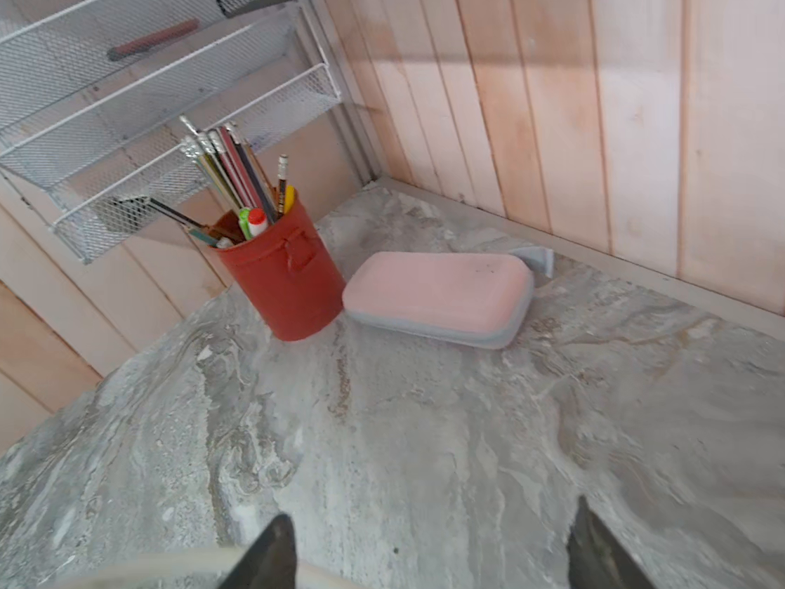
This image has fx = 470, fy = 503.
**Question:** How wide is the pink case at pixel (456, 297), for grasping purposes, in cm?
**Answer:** 7.2 centimetres

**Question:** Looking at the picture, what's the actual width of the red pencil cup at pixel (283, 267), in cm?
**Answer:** 8.5 centimetres

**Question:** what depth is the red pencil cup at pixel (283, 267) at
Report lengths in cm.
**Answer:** 43.5 centimetres

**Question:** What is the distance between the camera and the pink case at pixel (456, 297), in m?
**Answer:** 0.382 metres

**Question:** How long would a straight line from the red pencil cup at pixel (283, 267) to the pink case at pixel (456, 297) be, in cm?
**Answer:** 16.8 centimetres

